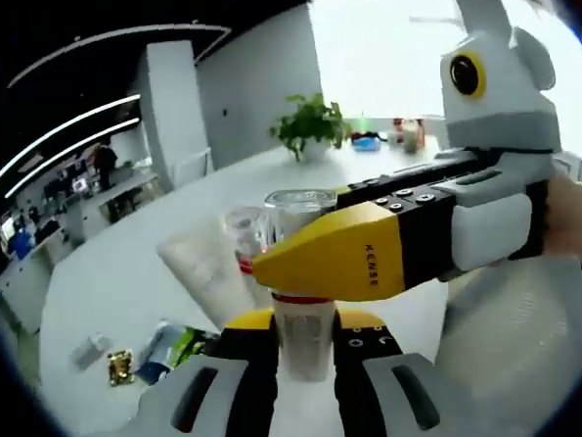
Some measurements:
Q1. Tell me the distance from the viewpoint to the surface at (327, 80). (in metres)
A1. Along the camera's viewing axis, the surface at (327, 80) is 2.028 m out.

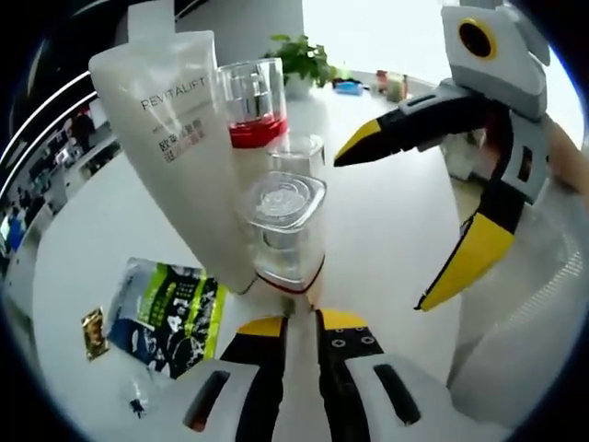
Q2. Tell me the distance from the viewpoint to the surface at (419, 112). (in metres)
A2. Along the camera's viewing axis, the surface at (419, 112) is 0.105 m out.

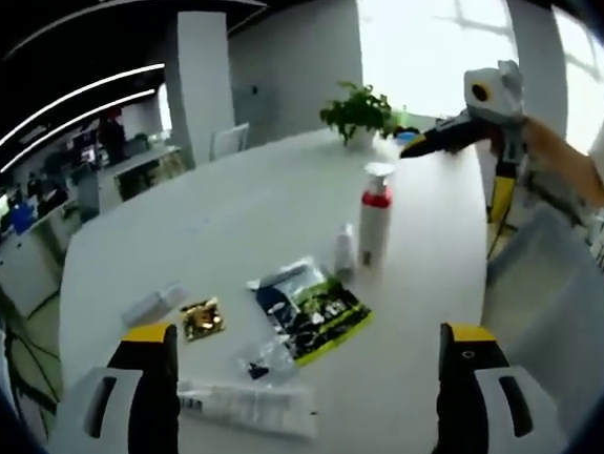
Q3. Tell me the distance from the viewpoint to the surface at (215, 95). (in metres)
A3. Along the camera's viewing axis, the surface at (215, 95) is 2.433 m out.

